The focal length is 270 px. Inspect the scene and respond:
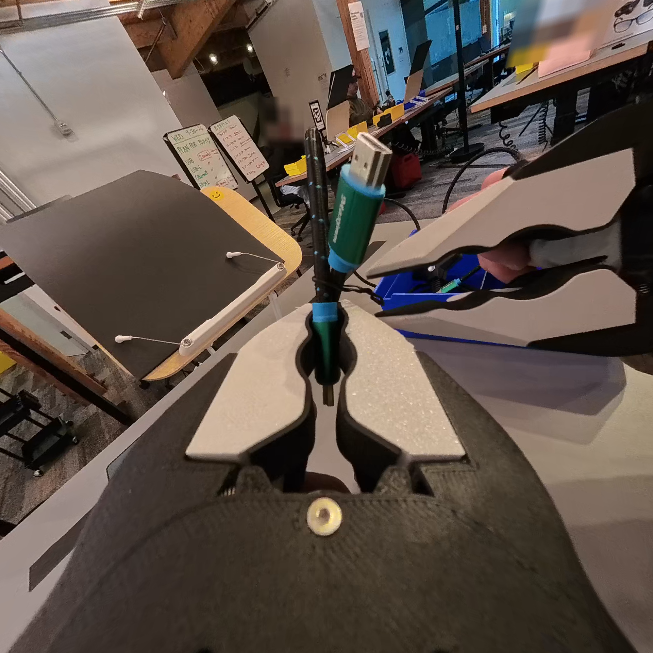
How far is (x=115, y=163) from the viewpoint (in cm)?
355.9

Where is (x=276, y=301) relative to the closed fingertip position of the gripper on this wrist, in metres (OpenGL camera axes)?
(-0.095, 0.037, -0.372)

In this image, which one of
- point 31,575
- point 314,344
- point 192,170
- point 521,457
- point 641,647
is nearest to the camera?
point 521,457

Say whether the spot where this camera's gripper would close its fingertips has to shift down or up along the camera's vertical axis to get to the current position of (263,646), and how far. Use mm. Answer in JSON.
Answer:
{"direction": "down", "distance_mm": 53}

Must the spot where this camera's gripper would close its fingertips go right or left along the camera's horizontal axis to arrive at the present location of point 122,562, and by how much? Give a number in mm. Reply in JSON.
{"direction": "left", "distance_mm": 33}

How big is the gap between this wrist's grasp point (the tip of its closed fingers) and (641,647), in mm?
304

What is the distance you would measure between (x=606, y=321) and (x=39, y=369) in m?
2.959

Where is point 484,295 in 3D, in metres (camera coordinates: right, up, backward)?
(0.067, 0.013, -0.117)

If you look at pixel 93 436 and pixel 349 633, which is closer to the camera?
pixel 349 633

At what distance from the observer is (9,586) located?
40.9 centimetres

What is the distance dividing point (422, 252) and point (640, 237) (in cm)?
8.6

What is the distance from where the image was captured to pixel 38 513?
19.81 inches

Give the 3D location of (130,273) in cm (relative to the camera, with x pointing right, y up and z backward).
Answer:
(-30.2, 8.1, -42.1)

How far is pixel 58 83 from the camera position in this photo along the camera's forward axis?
312.4 cm

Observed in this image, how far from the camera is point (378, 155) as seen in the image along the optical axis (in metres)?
0.074

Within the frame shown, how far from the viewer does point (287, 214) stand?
15.865 ft

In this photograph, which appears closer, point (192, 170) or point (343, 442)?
point (343, 442)

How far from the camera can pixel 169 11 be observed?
4704mm

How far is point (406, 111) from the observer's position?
3.033 m

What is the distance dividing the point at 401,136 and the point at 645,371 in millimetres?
3960

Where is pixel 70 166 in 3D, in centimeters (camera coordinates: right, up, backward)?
(-307.9, 192.3, -329.2)

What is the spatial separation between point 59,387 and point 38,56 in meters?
3.683

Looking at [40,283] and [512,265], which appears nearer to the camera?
[512,265]

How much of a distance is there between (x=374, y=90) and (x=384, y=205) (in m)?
2.016

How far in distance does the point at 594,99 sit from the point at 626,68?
1123 mm

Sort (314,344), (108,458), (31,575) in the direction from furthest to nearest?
1. (108,458)
2. (31,575)
3. (314,344)

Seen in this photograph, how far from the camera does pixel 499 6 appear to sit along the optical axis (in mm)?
4753
